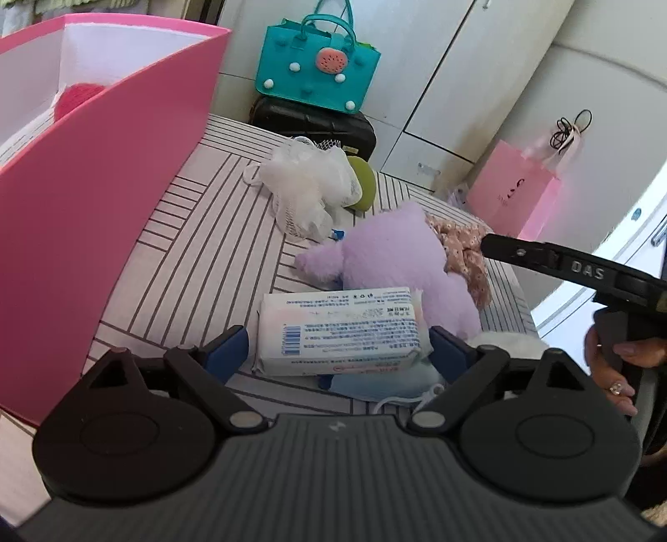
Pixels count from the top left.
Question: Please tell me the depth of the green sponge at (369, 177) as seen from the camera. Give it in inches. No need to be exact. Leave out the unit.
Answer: 11

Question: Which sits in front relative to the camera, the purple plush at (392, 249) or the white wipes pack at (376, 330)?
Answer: white wipes pack

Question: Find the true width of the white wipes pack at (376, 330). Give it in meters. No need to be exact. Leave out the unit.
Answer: 0.04

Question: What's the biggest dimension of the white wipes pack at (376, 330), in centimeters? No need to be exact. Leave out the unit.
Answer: 8

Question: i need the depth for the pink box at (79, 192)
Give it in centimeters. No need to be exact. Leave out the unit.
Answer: 8

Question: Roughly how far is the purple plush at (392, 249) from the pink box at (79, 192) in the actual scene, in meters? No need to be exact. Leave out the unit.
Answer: 0.16

